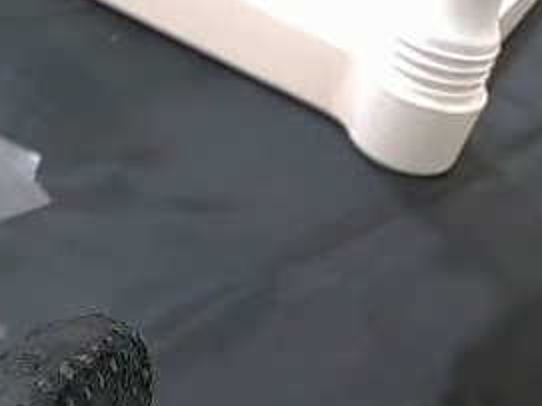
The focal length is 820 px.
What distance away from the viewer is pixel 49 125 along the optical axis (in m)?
0.31

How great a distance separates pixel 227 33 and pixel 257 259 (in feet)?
0.45

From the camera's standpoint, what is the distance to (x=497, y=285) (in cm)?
28.5

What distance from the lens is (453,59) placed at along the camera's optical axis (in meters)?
0.31

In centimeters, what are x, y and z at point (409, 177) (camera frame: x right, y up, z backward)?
(5.7, 1.1, -33.0)

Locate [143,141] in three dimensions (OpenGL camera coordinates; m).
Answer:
(-0.047, 0.023, -0.311)

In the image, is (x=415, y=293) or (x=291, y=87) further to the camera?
(x=291, y=87)

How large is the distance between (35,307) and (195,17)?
0.603 ft

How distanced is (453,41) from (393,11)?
3.6 cm

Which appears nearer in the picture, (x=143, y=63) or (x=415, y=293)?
(x=415, y=293)

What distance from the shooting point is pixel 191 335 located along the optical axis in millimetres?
235

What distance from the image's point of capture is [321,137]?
34.2cm

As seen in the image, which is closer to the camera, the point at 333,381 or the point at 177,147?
the point at 333,381

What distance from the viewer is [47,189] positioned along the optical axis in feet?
0.91

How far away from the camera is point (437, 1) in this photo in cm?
31.0

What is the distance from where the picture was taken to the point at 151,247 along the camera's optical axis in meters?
0.26

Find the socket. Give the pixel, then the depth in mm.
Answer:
(429,113), 320 mm

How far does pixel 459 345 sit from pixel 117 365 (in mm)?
183
